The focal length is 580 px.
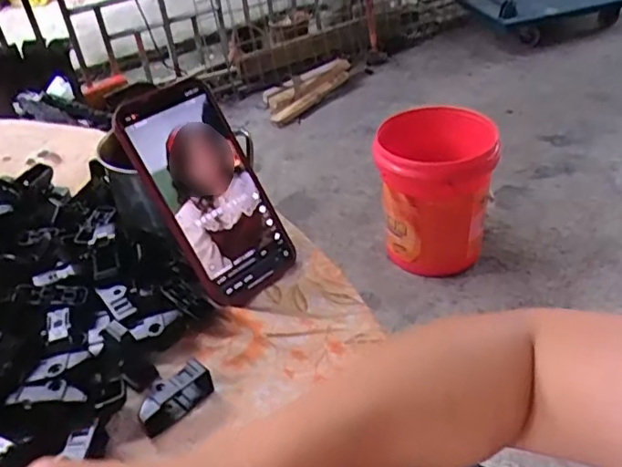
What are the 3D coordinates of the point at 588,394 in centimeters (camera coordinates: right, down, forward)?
(14.4, 8.4, 30.1)

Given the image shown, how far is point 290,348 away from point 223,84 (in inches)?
50.70

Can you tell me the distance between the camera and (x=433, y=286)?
132.9 centimetres

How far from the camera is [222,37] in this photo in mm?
1491

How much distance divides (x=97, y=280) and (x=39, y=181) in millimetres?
144

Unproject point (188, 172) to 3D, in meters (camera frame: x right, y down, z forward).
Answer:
(-0.085, -0.042, 0.402)

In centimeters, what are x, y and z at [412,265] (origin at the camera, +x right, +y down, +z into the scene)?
(23.3, 7.4, 132.8)

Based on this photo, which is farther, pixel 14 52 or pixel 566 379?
pixel 14 52

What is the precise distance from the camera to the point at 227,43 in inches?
58.83

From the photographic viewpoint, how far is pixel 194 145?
15.69 inches

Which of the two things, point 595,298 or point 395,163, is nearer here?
point 395,163

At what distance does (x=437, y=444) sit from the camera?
303 millimetres

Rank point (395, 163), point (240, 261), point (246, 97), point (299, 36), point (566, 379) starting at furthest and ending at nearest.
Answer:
point (246, 97) > point (299, 36) > point (395, 163) > point (240, 261) > point (566, 379)

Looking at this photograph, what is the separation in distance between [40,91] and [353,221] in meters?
0.859

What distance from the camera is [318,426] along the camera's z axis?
26.2cm

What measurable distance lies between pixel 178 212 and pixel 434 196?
90.8cm

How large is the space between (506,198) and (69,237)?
125.7 cm

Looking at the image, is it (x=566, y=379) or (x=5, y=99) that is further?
(x=5, y=99)

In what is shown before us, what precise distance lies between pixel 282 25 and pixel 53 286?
1140 mm

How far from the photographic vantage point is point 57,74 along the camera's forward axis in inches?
57.90

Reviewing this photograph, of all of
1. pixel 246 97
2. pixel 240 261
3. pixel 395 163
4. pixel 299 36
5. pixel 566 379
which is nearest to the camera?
pixel 566 379

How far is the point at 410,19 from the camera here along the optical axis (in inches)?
44.43

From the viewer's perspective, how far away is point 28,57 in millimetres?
1479
